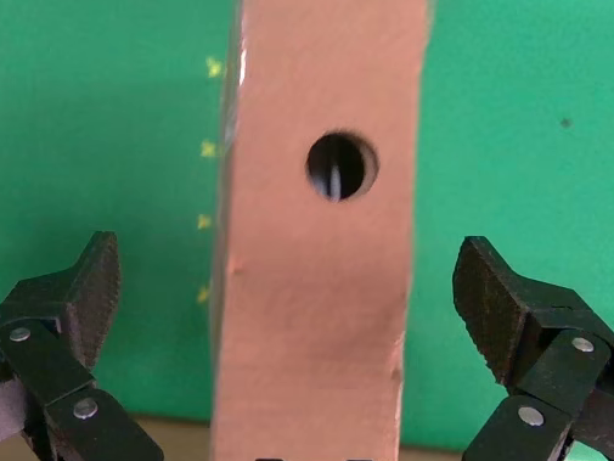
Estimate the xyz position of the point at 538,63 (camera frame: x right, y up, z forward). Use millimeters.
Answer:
(172, 125, 411)

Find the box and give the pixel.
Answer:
[322,226]

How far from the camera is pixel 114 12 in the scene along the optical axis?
1.246ft

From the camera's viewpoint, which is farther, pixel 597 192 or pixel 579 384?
pixel 597 192

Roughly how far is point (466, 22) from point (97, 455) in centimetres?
41.1

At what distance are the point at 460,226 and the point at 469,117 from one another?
8.2cm

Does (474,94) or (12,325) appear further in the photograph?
(474,94)

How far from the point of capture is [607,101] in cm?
41.6

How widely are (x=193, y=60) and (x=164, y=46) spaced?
0.077ft

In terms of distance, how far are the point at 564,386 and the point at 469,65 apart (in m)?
0.355

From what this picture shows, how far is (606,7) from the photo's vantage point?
416mm

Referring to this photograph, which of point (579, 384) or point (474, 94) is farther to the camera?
point (474, 94)

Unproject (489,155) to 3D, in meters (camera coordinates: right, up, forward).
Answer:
(0.134, 0.056, 0.407)

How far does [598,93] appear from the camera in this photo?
41.5cm

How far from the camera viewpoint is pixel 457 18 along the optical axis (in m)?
0.405

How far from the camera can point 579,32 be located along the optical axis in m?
0.414

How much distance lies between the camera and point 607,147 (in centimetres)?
41.6

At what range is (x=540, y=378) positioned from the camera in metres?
0.095
